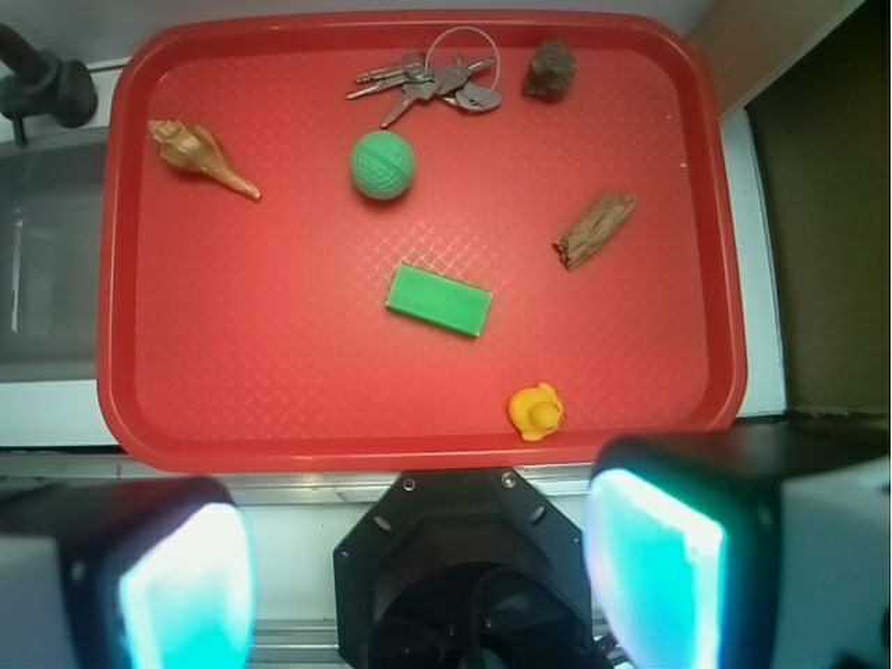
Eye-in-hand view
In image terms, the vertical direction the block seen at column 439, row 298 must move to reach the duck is down.
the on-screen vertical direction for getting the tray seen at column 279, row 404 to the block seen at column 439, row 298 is up
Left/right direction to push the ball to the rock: right.
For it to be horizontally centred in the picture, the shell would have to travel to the right.
